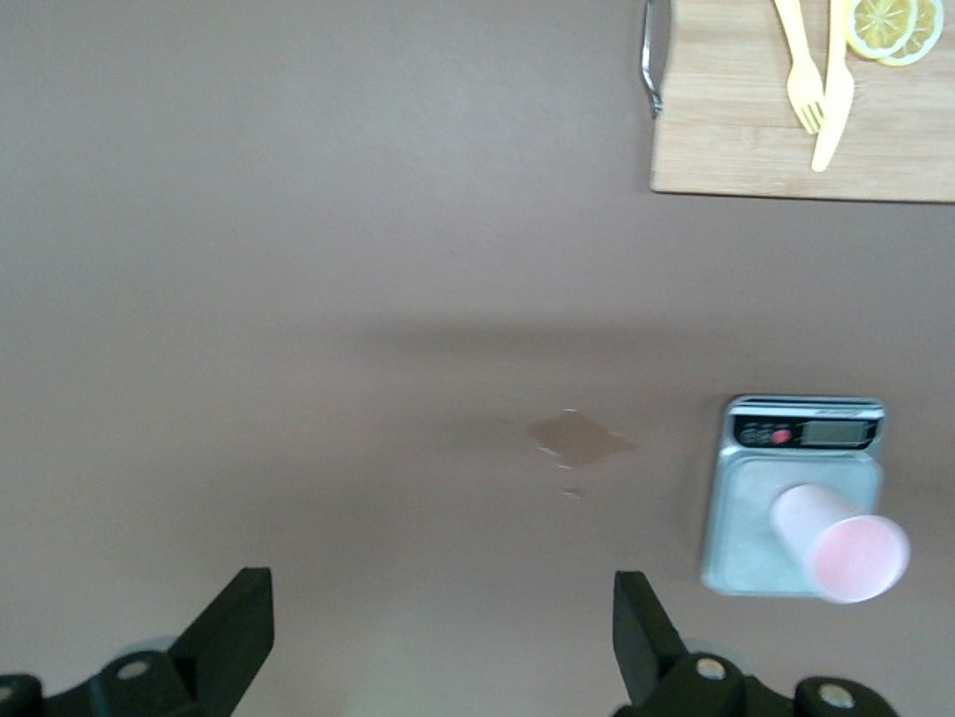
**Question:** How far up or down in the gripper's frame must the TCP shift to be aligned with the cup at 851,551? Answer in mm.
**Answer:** Down by 107 mm.

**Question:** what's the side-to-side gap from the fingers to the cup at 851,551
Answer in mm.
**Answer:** Right by 297 mm.

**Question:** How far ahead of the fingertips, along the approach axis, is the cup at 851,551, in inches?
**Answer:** About 10.7 in.

